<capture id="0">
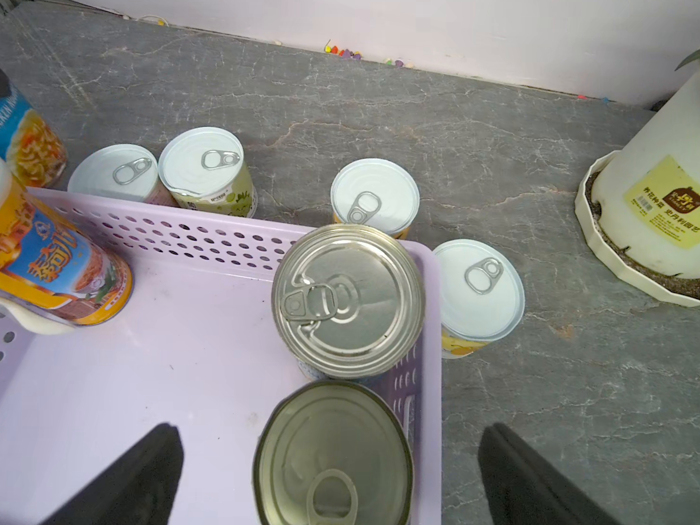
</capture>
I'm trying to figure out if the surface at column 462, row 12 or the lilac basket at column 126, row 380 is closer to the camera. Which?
The lilac basket at column 126, row 380.
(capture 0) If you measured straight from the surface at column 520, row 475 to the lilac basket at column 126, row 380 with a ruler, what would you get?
28.3cm.
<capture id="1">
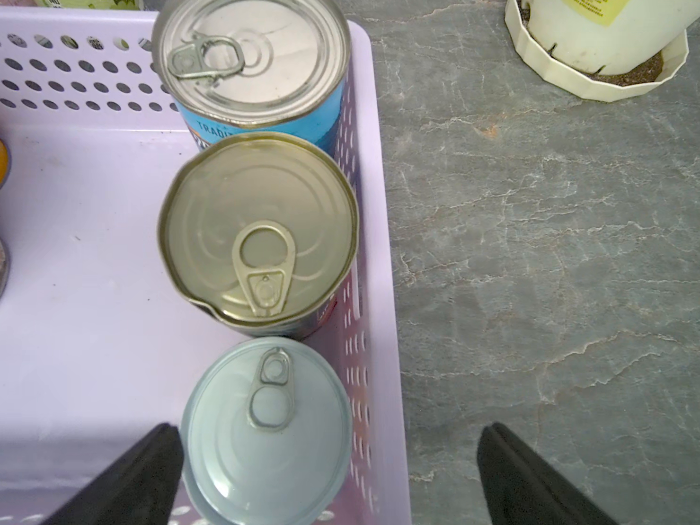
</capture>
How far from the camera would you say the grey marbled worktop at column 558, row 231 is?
26.2cm.
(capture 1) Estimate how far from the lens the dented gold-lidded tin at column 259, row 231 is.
11.7cm.
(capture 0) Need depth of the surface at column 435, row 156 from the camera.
37.5cm.
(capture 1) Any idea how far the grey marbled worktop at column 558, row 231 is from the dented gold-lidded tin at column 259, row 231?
24.4cm.
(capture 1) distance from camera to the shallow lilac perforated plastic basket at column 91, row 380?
18.4cm.
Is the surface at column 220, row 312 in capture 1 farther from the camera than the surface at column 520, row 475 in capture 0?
Yes.
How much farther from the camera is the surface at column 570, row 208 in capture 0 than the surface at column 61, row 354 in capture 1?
17.0cm.
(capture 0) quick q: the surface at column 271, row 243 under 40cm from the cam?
Yes.
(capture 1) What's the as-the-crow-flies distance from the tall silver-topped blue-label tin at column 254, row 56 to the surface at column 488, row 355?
21.7cm.
